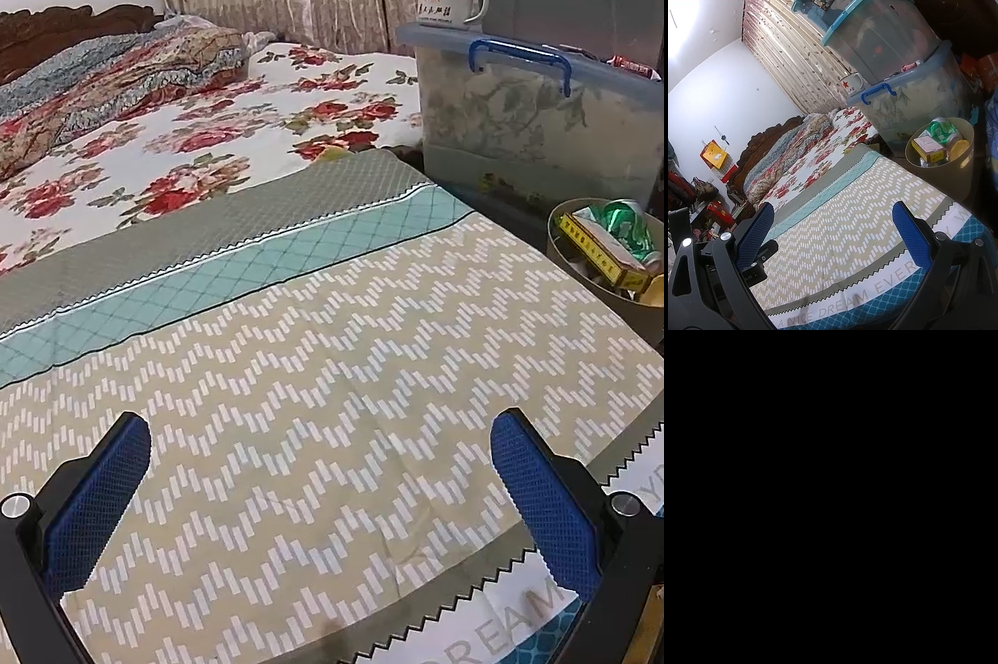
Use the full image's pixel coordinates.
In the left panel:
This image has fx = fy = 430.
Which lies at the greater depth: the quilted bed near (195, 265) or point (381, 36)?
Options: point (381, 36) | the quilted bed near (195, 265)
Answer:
point (381, 36)
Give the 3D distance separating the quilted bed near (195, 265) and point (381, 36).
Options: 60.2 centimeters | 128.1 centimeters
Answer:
128.1 centimeters
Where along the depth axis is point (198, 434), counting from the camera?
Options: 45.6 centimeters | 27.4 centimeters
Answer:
27.4 centimeters
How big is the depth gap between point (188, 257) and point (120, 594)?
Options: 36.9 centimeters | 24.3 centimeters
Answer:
24.3 centimeters
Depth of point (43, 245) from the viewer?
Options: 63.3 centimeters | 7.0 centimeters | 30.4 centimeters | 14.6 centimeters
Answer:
63.3 centimeters
